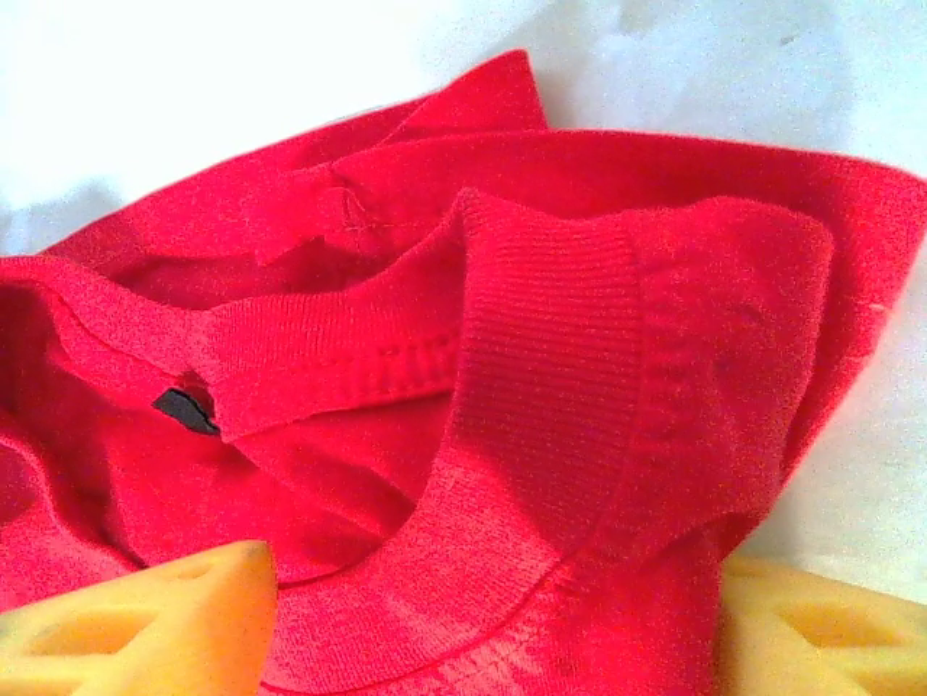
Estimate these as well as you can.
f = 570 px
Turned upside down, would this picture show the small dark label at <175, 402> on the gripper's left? no
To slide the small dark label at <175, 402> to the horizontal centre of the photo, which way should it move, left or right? right
